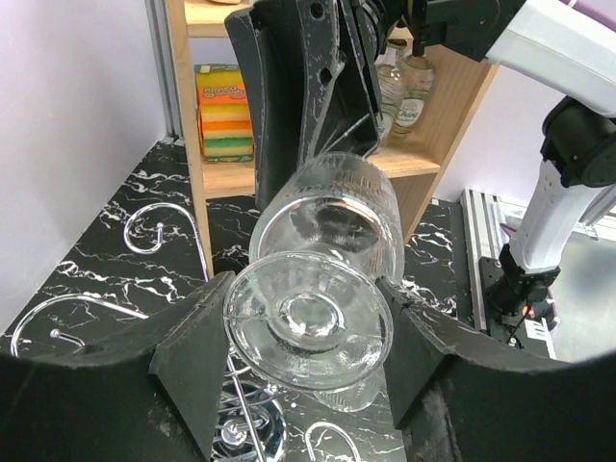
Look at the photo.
Distance from camera to pixel (398, 341): does it exceed 6.6 centimeters? Reply YES or NO.
YES

Is pixel (184, 384) or pixel (596, 108) the nearer one?
pixel (184, 384)

What's the distance between pixel (398, 341) and pixel (596, 108) (centimetres)? Number only.
39.6

Could you check which is nearer to the camera, pixel (268, 282) or pixel (480, 175)?
pixel (268, 282)

